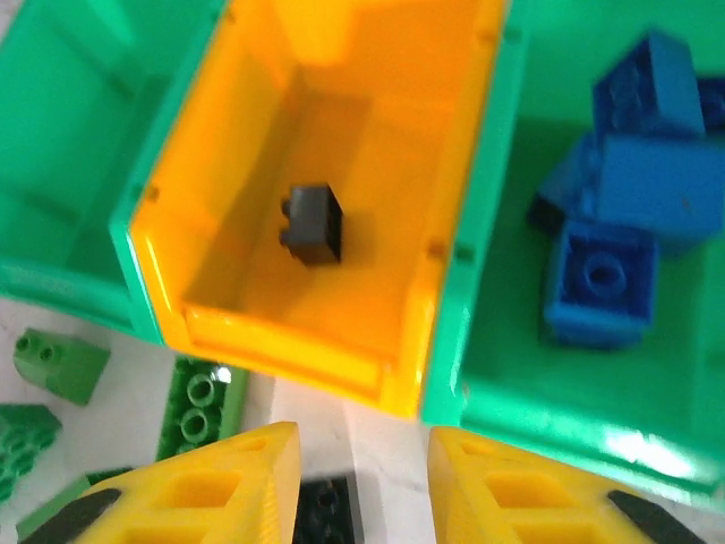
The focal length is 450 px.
(1) Whats the length of the small black plastic brick located at (313, 237)
Report lengths in cm. Use a full sentence.
Solution: At its longest, the small black plastic brick located at (313, 237) measures roughly 4.1cm.
(2) Tell me the distance from the viewpoint to the orange-yellow bin located at (354, 95). Report lengths in cm. Use a full sentence.
Solution: In this image, the depth of the orange-yellow bin located at (354, 95) is roughly 25.9cm.
(3) Of the small black plastic brick located at (313, 237) and the glossy square blue brick located at (648, 96), which is a longer way from the camera? Use a full sentence.
Solution: Of the small black plastic brick located at (313, 237) and the glossy square blue brick located at (648, 96), the one farther from the camera is the small black plastic brick.
